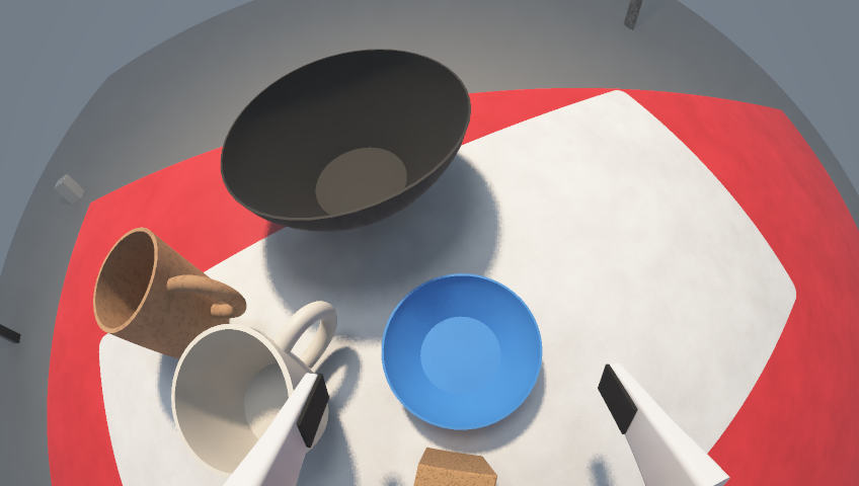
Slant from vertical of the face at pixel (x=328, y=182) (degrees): 90
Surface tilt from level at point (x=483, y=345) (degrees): 0
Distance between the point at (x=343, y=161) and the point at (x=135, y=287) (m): 0.202
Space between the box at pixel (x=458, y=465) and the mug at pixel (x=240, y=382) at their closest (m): 0.055
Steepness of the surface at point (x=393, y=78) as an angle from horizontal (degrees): 62
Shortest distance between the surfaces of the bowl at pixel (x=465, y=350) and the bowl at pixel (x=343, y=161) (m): 0.043
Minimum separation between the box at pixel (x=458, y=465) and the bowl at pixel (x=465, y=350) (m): 0.015
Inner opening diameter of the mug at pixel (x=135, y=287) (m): 0.066
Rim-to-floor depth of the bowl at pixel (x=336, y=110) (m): 0.073
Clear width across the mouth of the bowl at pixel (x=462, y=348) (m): 0.085
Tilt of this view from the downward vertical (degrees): 29
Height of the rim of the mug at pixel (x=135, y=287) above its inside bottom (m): 0.079
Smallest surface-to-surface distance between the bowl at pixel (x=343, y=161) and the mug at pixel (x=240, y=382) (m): 0.038
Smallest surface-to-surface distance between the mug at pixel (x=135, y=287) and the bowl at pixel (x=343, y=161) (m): 0.044
